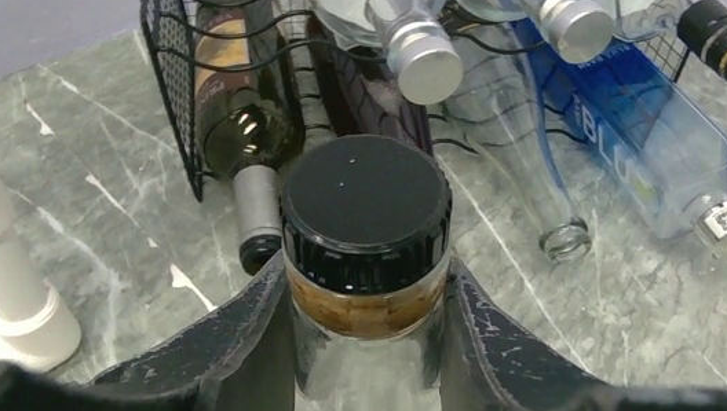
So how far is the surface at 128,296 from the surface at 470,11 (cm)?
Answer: 29.1
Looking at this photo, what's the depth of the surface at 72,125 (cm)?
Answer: 49.0
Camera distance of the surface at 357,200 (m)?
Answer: 0.095
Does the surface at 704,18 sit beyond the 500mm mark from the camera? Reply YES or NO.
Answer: NO
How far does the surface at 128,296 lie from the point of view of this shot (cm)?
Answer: 38.3
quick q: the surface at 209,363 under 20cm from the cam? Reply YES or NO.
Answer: YES
